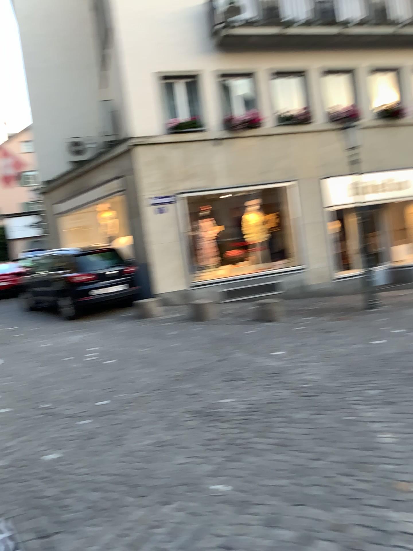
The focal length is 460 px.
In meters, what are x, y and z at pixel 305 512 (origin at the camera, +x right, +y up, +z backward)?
(0.53, -1.29, -2.42)

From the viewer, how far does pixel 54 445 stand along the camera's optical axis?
365cm

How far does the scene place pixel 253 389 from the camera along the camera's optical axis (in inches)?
178

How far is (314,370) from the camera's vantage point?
16.4 feet

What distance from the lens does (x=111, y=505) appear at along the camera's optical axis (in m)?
2.67

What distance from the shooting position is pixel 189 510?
8.37ft

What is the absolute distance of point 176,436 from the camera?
11.7ft

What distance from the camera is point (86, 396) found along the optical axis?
4.77 m

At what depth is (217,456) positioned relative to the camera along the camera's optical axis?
3.17 metres

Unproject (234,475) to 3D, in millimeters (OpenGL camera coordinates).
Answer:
(182, -1300, -2881)

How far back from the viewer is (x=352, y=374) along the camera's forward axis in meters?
4.71

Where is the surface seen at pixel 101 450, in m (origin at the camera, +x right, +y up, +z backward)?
(-0.79, -1.37, -3.46)

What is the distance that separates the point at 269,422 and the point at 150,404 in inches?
48.0

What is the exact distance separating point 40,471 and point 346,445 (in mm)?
2150
